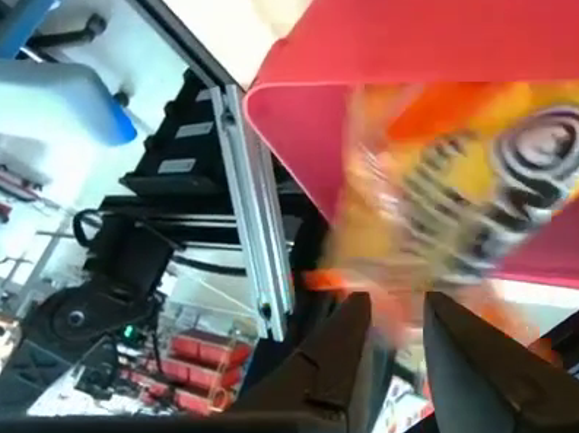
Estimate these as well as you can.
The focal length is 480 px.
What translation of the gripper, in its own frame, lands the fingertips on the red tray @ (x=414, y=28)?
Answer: right by 4 mm, up by 64 mm, forward by 49 mm
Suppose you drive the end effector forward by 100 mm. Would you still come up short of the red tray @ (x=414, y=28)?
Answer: no
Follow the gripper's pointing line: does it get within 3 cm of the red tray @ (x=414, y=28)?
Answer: no
